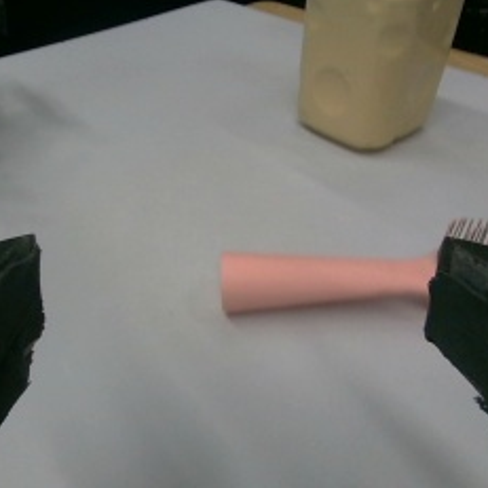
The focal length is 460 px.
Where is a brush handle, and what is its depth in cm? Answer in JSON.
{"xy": [271, 282], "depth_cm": 21.8}
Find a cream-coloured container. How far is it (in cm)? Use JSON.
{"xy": [379, 32], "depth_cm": 28.0}
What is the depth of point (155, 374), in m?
0.212
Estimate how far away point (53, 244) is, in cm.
28.6
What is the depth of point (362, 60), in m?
0.295
